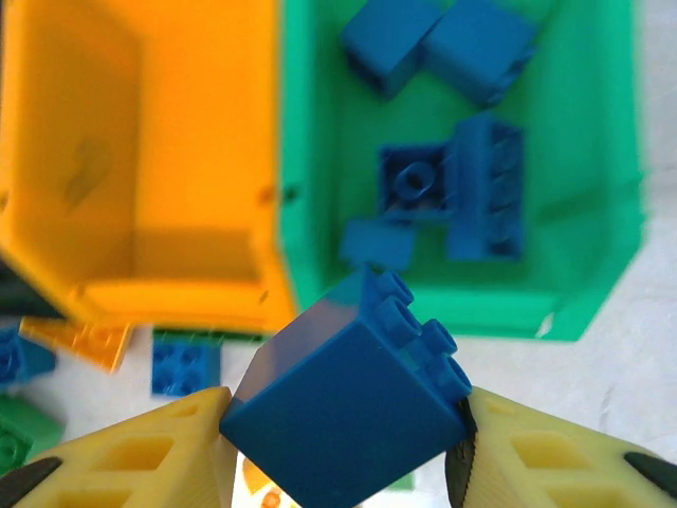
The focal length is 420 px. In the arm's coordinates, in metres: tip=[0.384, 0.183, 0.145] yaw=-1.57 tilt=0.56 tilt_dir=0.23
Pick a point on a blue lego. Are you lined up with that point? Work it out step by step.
Blue lego: pixel (349, 407)
Where the gripper would land: (340, 412)
Gap right in the picture ≈ 0.005 m
Gap up in the picture ≈ 0.006 m
Picture right, in the arm's axes = (cos(yaw), sin(yaw)) = (cos(-1.57), sin(-1.57)) = (0.001, -1.000)
Picture up, in the arm's axes = (-sin(yaw), cos(yaw)) = (1.000, 0.001)
Move = gap right · picture right + gap up · picture up = 0.005 · (0.001, -1.000) + 0.006 · (1.000, 0.001) = (0.006, -0.005) m
New position = tip + move = (0.384, 0.183) + (0.006, -0.005) = (0.390, 0.178) m
Distance to move = √(0.006² + (-0.005)²) = 0.008 m
Lined up (within 0.02 m)? 0.008 < 0.02, so yes
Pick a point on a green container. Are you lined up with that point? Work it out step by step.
Green container: pixel (317, 159)
Where the gripper would land: (340, 412)
Gap right in the picture ≈ -0.017 m
Gap up in the picture ≈ 0.079 m
Picture right, in the arm's axes = (cos(yaw), sin(yaw)) = (cos(-1.57), sin(-1.57)) = (0.001, -1.000)
Picture up, in the arm's axes = (-sin(yaw), cos(yaw)) = (1.000, 0.001)
Move = gap right · picture right + gap up · picture up = -0.017 · (0.001, -1.000) + 0.079 · (1.000, 0.001) = (0.079, 0.017) m
New position = tip + move = (0.384, 0.183) + (0.079, 0.017) = (0.463, 0.200) m
Distance to move = √(0.079² + 0.017²) = 0.081 m
Lined up (within 0.02 m)? 0.081 ≥ 0.02, so no
